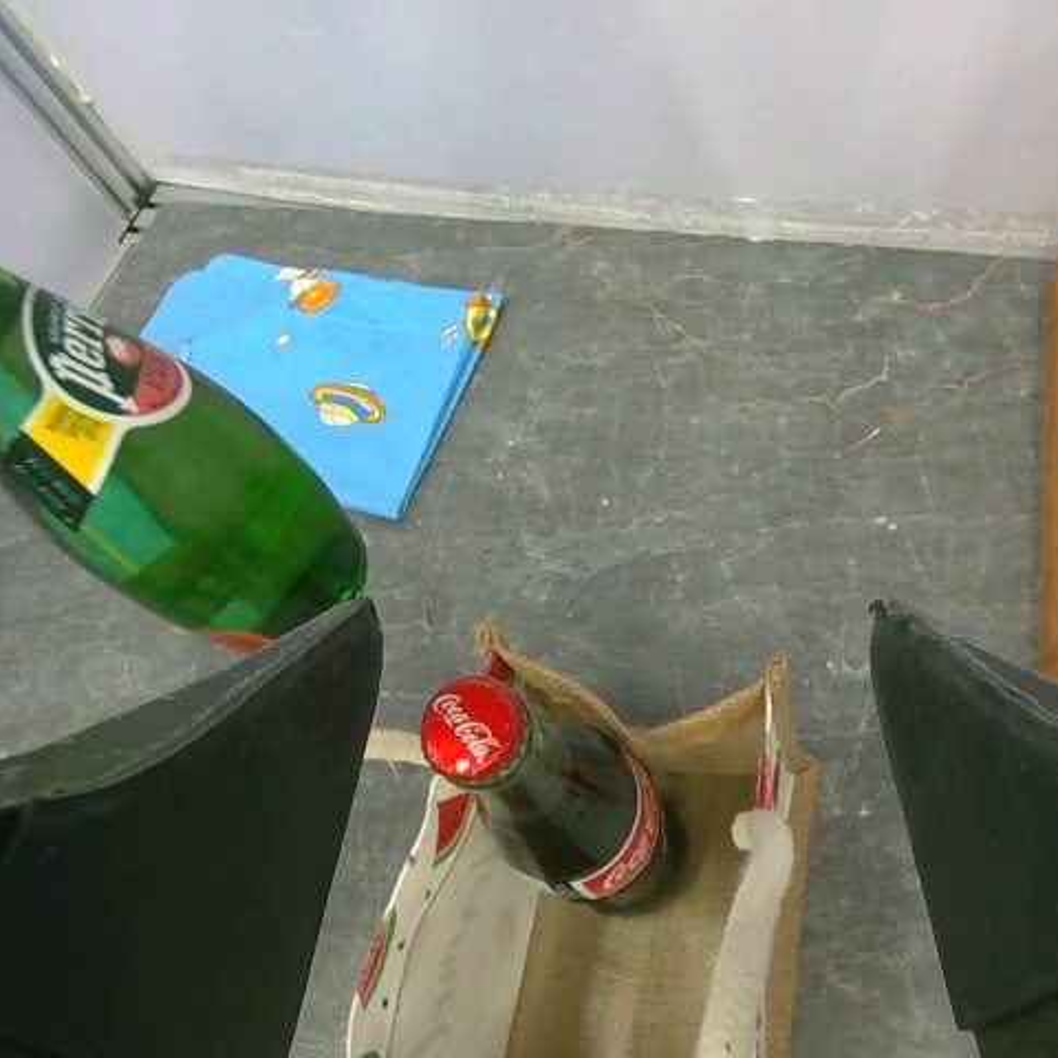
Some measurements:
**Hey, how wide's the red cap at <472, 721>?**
0.026 meters

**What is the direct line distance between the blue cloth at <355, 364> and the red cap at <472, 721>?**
0.442 meters

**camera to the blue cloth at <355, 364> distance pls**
0.596 meters

